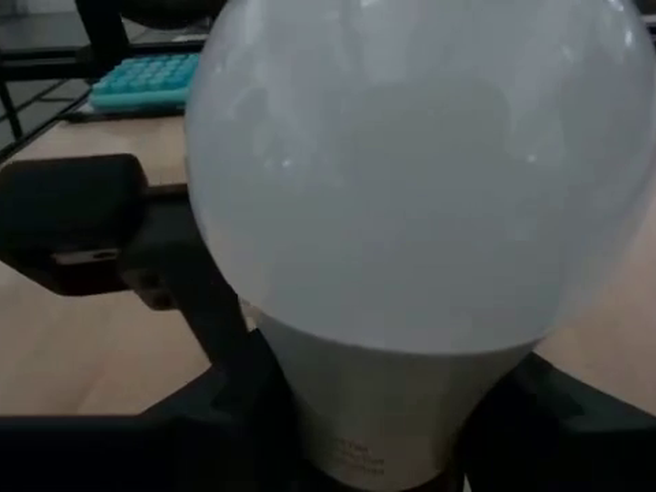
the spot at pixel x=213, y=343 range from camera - 12.5 centimeters
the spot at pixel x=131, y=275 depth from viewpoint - 12.1 centimeters
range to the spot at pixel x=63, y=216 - 11.2 centimeters
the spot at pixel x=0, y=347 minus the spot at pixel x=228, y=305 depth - 8.5 centimeters
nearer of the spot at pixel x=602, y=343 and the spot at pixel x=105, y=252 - The spot at pixel x=105, y=252
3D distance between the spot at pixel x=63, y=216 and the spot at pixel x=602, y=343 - 20.9 centimeters
